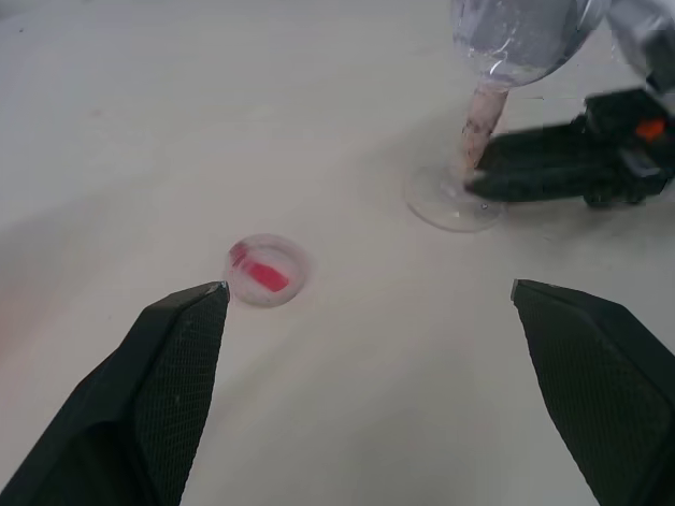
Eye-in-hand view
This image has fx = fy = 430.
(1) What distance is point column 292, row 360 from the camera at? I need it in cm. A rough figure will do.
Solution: 19
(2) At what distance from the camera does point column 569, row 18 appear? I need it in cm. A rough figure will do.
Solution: 18
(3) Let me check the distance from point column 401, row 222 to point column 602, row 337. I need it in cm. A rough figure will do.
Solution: 19
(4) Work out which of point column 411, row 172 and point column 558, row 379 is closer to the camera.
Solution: point column 558, row 379
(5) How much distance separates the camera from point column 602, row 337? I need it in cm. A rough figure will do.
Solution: 7
